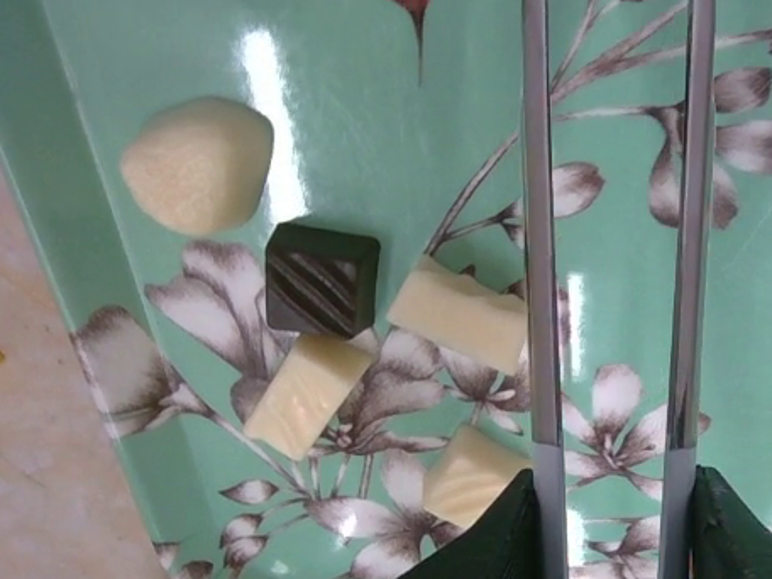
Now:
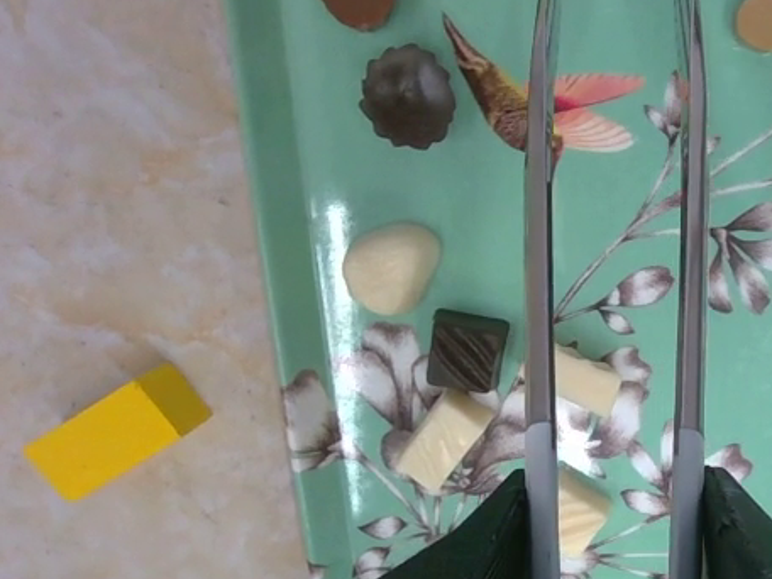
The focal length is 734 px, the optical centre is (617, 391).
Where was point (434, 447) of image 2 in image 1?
[286, 407]
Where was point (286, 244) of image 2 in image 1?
[40, 132]
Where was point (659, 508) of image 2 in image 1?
[592, 471]
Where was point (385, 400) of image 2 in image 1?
[226, 341]
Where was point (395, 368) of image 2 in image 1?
[233, 301]
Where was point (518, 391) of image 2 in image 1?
[401, 331]
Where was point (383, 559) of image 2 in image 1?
[256, 527]
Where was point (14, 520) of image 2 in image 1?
out of view
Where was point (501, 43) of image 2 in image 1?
out of view
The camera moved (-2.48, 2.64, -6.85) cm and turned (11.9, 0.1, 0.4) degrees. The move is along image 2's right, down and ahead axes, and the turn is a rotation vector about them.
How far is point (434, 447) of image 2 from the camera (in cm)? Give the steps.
Match in image 1: (286, 407)
Lens distortion: small
Corrected for the turn = (286, 407) rotated by (-11.9, -0.1, -0.4) degrees = (276, 565)
Shift in x = 276 - 434 = -158 px
Pixels from centre = 276 - 617 = -341 px
Depth = (focal length * move right - pixels from centre * move ahead) / shift = (734 * (-2.48) - (-341) * (-6.85)) / (-158) = (-1820.32 - 2335.85) / (-158) = -4156.17 / (-158) = 26.3 cm
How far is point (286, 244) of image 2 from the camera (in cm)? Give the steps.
Match in image 1: (40, 132)
Lens distortion: too large to triangulate
Estimated depth ~ 24.9 cm
